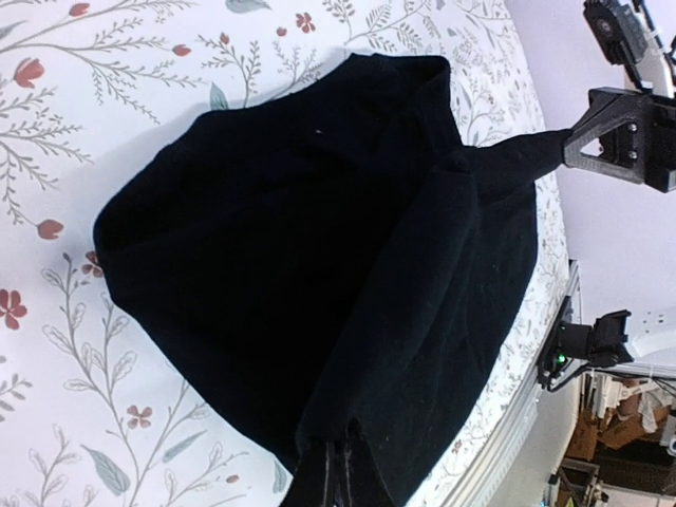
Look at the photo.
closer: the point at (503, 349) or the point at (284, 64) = the point at (284, 64)
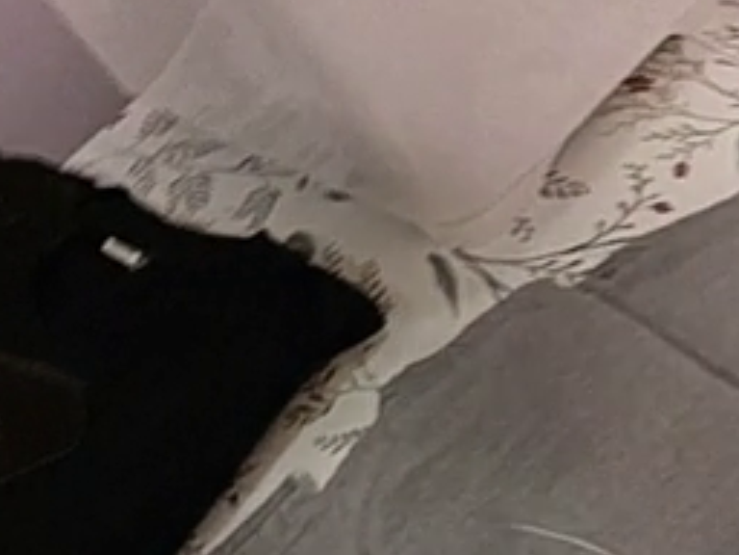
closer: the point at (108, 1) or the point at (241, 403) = the point at (241, 403)
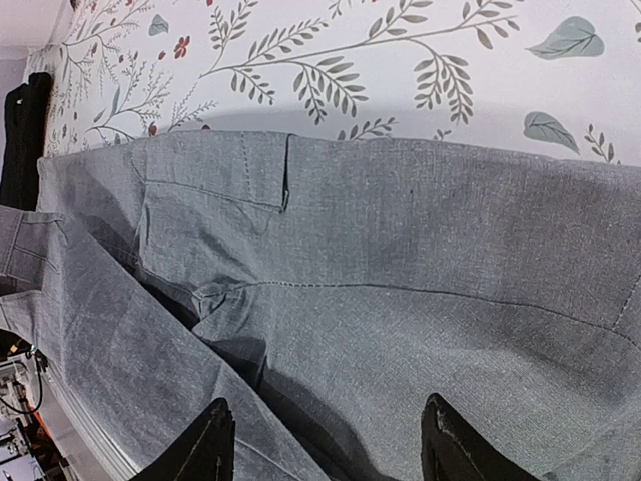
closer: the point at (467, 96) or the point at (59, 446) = the point at (467, 96)
